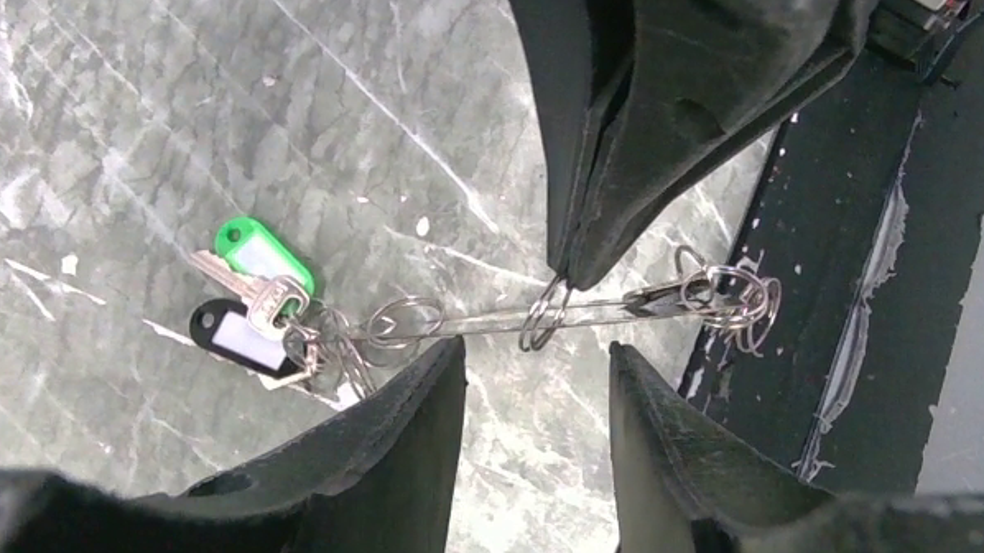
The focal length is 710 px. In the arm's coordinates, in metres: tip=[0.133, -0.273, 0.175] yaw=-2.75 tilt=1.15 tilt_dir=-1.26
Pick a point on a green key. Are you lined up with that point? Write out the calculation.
Green key: at (262, 247)
Spot straight below the gripper: (484, 405)
Gap right in the image ≈ -0.096 m
Gap up in the image ≈ 0.063 m
Image right, in the arm's axes = (cos(yaw), sin(yaw)) = (cos(-2.75), sin(-2.75)) = (-0.924, -0.382)
Image up, in the arm's axes = (-sin(yaw), cos(yaw)) = (0.382, -0.924)
Move = gap right * image right + gap up * image up = -0.096 * (-0.924, -0.382) + 0.063 * (0.382, -0.924) = (0.113, -0.022) m
New position = tip + move = (0.133, -0.273) + (0.113, -0.022) = (0.246, -0.295) m
Distance to move = sqrt(0.113^2 + (-0.022)^2) = 0.115 m
Lined up (within 0.02 m)? 0.115 >= 0.02, so no
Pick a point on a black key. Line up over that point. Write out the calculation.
Black key: at (241, 338)
Spot straight below the gripper: (484, 405)
Gap right in the image ≈ -0.101 m
Gap up in the image ≈ 0.025 m
Image right, in the arm's axes = (cos(yaw), sin(yaw)) = (cos(-2.75), sin(-2.75)) = (-0.924, -0.382)
Image up, in the arm's axes = (-sin(yaw), cos(yaw)) = (0.382, -0.924)
Move = gap right * image right + gap up * image up = -0.101 * (-0.924, -0.382) + 0.025 * (0.382, -0.924) = (0.103, 0.015) m
New position = tip + move = (0.133, -0.273) + (0.103, 0.015) = (0.236, -0.258) m
Distance to move = sqrt(0.103^2 + 0.015^2) = 0.104 m
Lined up before the move (within 0.02 m)? 0.104 >= 0.02, so no
